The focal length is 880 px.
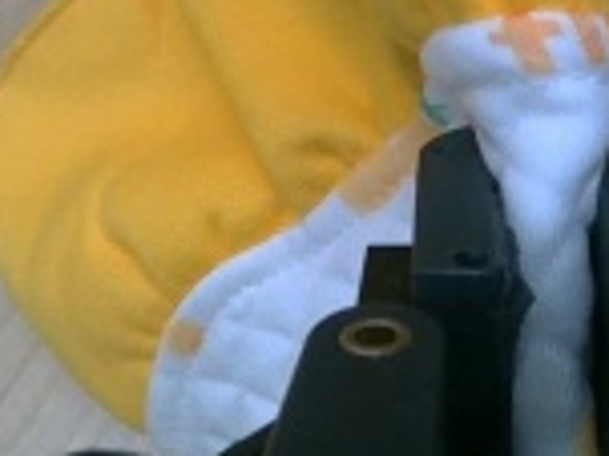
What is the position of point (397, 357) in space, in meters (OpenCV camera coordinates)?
(0.008, 0.010, 0.071)

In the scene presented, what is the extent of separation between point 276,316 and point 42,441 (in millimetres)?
78

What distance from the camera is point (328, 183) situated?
13.1 centimetres

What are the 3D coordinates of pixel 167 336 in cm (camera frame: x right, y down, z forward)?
(-2.3, 1.8, 15.8)

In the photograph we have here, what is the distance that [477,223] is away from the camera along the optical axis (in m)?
0.083

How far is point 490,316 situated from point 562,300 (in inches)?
0.54

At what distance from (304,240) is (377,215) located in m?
0.018

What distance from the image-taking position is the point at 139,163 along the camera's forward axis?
0.553 feet

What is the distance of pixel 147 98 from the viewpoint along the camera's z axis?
0.566ft

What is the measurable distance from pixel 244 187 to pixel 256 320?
2.3 cm

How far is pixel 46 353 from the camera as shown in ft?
0.633

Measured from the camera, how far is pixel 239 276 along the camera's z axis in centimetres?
14.2

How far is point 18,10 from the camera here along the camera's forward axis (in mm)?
209

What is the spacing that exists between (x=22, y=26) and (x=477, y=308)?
0.161 metres

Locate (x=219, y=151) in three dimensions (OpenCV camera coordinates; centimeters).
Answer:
(-1.4, -1.3, 15.5)

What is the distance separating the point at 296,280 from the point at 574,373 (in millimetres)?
54

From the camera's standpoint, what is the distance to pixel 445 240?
3.21 inches

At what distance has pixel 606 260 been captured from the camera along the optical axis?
0.084 metres
